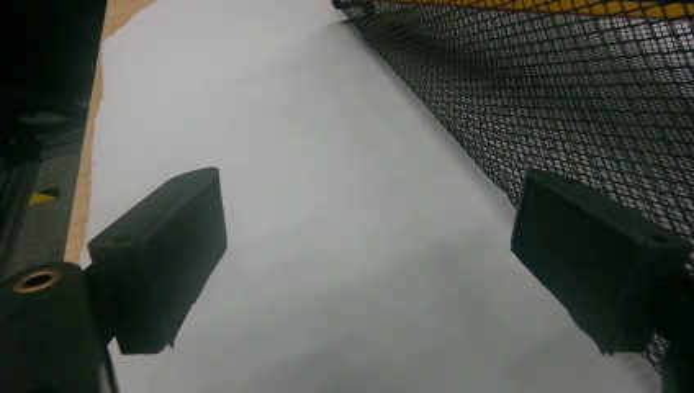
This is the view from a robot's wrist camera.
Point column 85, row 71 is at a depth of one hundred twenty-two centimetres.
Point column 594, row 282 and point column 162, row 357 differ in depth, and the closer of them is point column 594, row 282.
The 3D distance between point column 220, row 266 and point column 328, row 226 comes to five centimetres.
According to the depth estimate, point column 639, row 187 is sixteen centimetres from the camera.
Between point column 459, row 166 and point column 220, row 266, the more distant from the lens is point column 459, row 166.
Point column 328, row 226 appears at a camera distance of sixteen centimetres.
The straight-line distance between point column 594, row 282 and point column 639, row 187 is thirteen centimetres.
